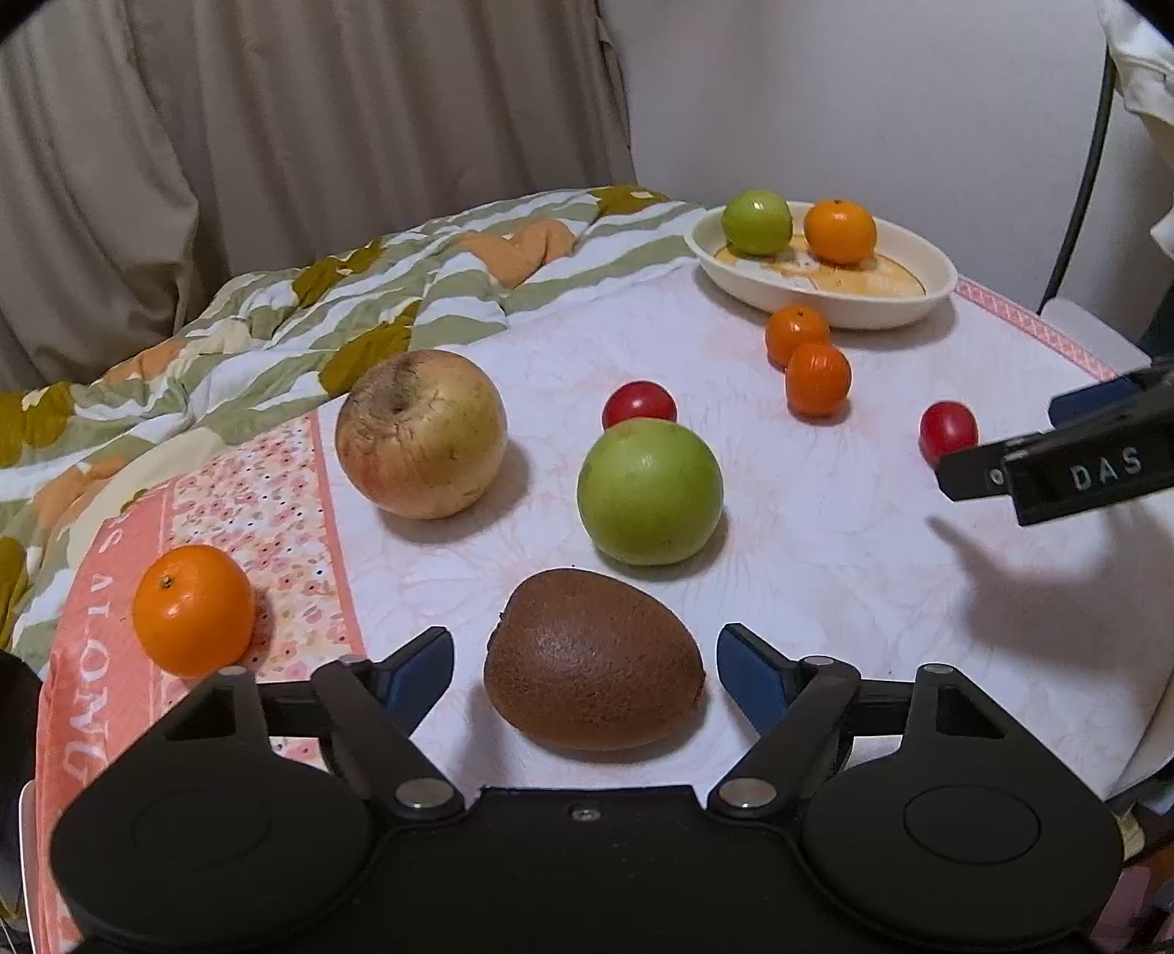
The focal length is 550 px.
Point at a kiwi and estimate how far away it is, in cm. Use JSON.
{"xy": [593, 660], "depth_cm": 14.1}
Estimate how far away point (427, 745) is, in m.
0.164
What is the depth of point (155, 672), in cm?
18.8
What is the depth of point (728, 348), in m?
0.298
